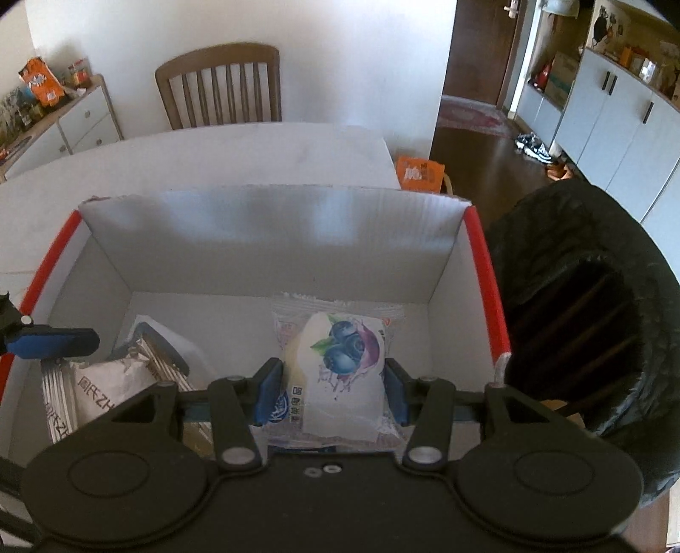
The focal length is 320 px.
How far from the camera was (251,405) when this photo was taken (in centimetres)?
9.4

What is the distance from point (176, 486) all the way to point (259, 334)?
0.649 feet

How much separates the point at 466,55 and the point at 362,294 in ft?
9.186

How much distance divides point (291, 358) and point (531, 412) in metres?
0.096

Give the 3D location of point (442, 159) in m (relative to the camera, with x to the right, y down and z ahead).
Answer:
(0.657, -0.795, 1.729)

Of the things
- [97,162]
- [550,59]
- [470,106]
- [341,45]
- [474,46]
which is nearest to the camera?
[97,162]

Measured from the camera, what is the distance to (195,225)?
7.59 inches

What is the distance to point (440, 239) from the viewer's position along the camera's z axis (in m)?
0.190

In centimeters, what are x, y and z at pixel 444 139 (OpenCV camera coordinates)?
(74.7, -102.0, 187.1)

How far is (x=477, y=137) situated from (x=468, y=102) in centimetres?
63.5

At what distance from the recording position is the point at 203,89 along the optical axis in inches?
35.18

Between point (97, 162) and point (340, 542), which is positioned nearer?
point (340, 542)

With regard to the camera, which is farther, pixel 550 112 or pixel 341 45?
pixel 550 112

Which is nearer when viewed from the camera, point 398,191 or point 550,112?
point 398,191

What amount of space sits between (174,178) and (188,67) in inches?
31.30

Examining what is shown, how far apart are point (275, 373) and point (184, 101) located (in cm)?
119.5

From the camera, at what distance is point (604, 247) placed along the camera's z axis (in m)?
0.299

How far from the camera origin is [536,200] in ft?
1.390

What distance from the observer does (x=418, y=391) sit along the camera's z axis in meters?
0.101

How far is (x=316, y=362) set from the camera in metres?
0.130

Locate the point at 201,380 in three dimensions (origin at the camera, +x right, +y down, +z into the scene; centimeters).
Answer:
(-8.8, 5.9, 19.1)

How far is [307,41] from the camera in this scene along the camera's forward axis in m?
0.795

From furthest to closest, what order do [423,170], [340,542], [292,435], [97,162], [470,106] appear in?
[470,106] > [423,170] > [97,162] > [292,435] > [340,542]
